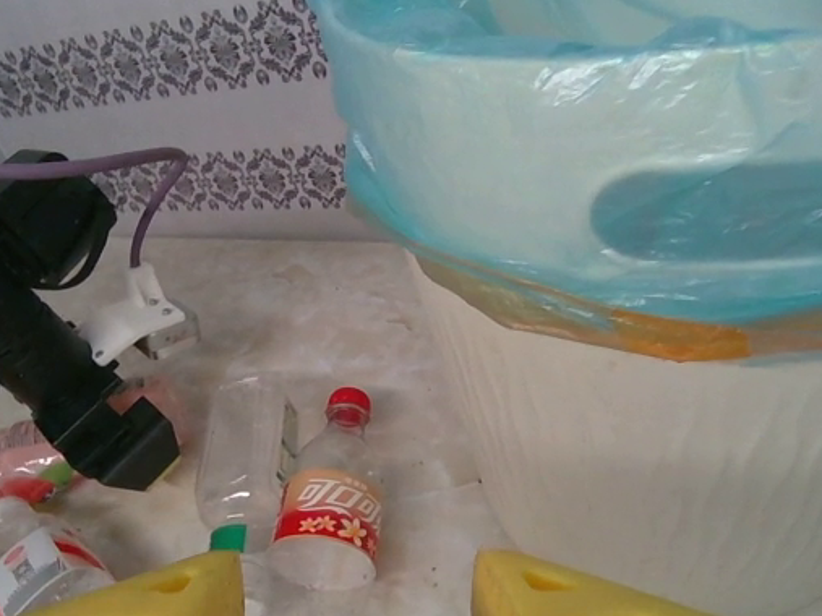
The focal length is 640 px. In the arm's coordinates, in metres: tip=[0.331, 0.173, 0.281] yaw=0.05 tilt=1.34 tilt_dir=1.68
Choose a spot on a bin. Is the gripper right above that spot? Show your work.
Bin: at (646, 464)
Spot straight below the gripper: below the picture
Error right in the picture ≈ 0.077 m
Error up in the picture ≈ 0.097 m
Picture right, in the arm's axes = (cos(yaw), sin(yaw)) = (cos(0.05), sin(0.05)) = (0.999, 0.050)
Picture up, in the arm's axes = (-sin(yaw), cos(yaw)) = (-0.050, 0.999)
Move = error right · picture right + error up · picture up = 0.077 · (0.999, 0.050) + 0.097 · (-0.050, 0.999) = (0.072, 0.101) m
Target = tip + move = (0.331, 0.173) + (0.072, 0.101) = (0.403, 0.274) m
Distance to move = √(0.072² + 0.101²) = 0.124 m
Lined up (within 0.02 m)? 0.124 ≥ 0.02, so no
